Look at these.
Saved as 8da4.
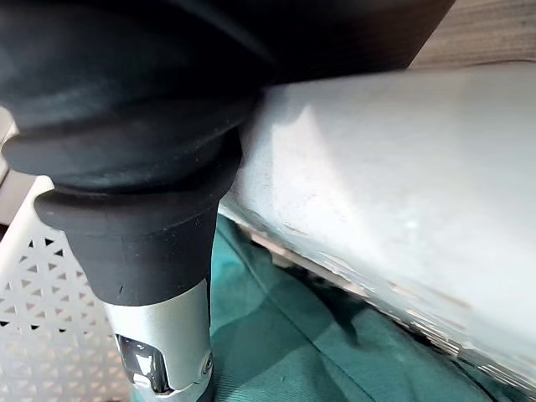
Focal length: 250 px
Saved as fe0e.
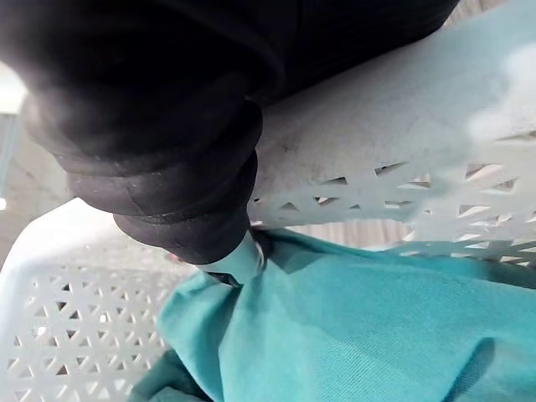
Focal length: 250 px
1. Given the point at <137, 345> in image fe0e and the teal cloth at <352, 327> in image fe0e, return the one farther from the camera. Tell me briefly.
The point at <137, 345> in image fe0e, by depth.
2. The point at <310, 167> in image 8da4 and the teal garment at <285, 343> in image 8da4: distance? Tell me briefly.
86 millimeters or so.
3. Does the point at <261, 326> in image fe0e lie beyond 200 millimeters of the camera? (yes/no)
no
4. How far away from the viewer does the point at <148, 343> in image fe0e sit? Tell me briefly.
Maybe 177 millimeters.
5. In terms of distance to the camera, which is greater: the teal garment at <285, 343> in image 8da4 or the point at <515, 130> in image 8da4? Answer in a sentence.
That would be the teal garment at <285, 343> in image 8da4.
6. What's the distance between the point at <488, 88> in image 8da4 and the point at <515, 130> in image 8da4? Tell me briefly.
Just about 7 millimeters.
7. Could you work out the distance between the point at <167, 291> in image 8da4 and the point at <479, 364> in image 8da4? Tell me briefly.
Around 122 millimeters.
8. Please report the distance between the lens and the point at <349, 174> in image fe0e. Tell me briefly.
Roughly 65 millimeters from the viewpoint.
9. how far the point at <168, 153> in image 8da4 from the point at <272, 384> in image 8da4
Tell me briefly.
About 95 millimeters, straight-line.
